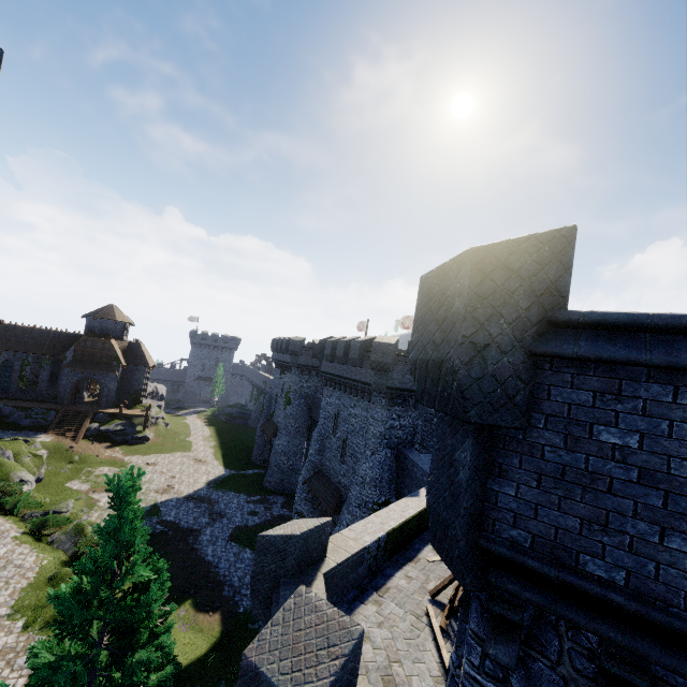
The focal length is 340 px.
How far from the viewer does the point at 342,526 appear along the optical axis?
21672 mm

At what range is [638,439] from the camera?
308cm

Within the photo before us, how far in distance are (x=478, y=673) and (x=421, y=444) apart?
87.4ft

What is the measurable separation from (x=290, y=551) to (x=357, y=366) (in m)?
16.2

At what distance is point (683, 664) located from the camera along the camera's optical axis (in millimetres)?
2801

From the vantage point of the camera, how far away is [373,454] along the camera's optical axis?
21.9 meters

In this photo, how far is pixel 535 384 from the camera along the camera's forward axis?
3.61 metres

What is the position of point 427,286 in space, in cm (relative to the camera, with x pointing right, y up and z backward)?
(110, 75, -450)

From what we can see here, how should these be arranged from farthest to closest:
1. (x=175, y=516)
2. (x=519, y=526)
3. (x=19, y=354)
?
(x=19, y=354), (x=175, y=516), (x=519, y=526)

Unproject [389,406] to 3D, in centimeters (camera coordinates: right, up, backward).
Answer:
(295, -406, -2220)

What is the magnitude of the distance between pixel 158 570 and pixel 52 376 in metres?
49.3

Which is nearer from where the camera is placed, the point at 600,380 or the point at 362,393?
the point at 600,380

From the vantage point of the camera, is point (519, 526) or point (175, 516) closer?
point (519, 526)

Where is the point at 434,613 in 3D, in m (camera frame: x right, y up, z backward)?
(2.29, -6.81, -8.66)

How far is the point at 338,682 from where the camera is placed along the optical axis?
15.8 feet

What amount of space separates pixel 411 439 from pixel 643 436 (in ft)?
68.1

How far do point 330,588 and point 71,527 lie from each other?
21824 mm

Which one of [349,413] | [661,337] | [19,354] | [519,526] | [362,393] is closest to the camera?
[661,337]

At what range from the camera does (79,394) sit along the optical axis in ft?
169

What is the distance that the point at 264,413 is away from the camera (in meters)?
47.3

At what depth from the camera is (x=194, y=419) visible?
215 ft

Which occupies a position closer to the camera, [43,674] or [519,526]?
[519,526]

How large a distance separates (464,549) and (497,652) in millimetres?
1225
